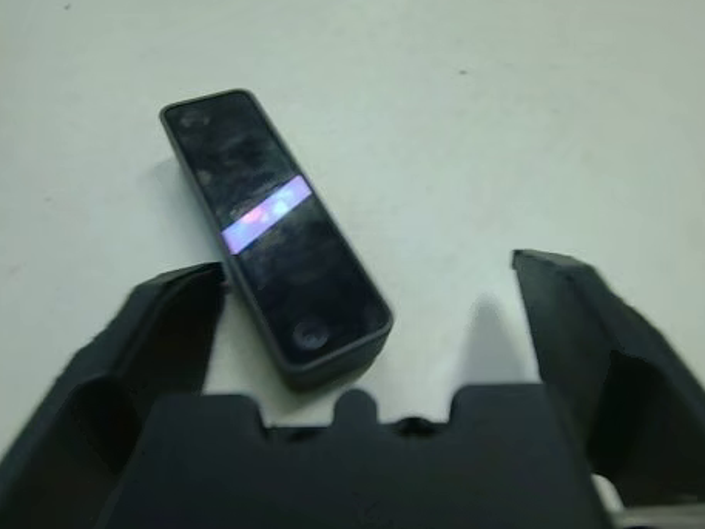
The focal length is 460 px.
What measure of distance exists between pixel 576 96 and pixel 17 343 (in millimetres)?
197

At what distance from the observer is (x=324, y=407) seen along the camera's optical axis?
0.106m

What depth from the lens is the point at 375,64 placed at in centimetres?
18.0

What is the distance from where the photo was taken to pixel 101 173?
0.454 feet

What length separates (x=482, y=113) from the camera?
6.61 inches

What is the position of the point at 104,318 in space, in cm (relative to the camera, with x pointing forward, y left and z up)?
(11.3, 6.0, -1.3)

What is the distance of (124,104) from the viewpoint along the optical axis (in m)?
0.156

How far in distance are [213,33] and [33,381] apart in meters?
0.141

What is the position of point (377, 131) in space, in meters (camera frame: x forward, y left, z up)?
(0.158, -0.009, 0.045)

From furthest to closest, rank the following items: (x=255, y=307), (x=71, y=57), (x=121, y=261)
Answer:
(x=71, y=57), (x=121, y=261), (x=255, y=307)

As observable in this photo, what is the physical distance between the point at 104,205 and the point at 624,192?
16.1 cm

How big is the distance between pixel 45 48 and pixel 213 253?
0.372 feet

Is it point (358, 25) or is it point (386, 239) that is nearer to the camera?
point (386, 239)

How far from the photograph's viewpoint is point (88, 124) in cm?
15.0

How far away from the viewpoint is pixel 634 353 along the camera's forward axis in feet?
0.238

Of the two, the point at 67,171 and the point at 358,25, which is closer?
the point at 67,171

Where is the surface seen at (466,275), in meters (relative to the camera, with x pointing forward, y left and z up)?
(0.128, -0.032, -0.003)

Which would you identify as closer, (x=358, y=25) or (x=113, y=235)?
(x=113, y=235)

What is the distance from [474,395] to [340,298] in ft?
0.159

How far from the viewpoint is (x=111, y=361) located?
76 mm

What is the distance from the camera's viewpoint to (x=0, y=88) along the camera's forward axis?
0.515 ft

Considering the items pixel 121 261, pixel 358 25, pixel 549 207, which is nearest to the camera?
pixel 121 261

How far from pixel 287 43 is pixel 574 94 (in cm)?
11.3
